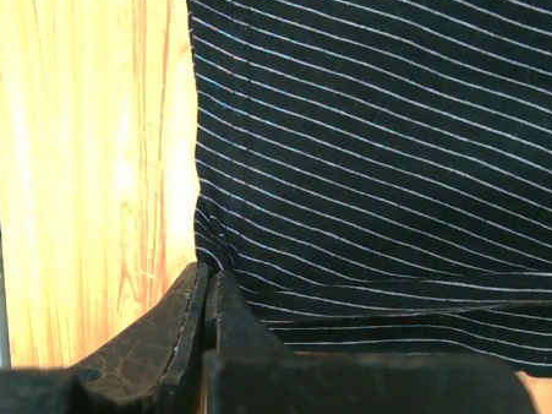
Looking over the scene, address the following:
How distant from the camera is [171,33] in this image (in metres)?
0.18

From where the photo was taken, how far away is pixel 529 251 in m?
0.18

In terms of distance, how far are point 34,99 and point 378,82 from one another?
4.84 inches

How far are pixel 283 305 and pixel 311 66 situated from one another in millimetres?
83

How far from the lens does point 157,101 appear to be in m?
0.18

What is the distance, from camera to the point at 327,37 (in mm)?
171

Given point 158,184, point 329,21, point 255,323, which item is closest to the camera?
point 255,323

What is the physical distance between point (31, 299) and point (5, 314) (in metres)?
0.02

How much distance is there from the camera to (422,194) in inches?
7.04

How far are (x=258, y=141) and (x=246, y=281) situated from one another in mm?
51

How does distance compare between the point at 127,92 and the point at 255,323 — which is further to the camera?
the point at 127,92

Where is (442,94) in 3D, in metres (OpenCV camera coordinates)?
(0.053, -0.036, 0.174)

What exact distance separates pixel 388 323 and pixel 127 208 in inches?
4.11

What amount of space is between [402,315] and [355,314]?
0.053ft

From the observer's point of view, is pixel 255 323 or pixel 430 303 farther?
pixel 430 303

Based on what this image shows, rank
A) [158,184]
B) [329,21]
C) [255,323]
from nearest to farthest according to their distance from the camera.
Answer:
1. [255,323]
2. [329,21]
3. [158,184]

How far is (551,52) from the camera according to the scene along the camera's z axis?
16.9 cm

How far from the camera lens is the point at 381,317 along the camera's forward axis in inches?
7.47

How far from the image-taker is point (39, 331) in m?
0.21

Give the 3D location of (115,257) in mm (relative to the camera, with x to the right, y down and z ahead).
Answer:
(-63, 20, 200)

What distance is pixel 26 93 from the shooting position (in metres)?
0.19

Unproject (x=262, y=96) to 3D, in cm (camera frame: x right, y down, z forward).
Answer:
(-0.5, -3.7, 17.6)

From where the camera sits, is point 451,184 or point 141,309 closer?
point 451,184
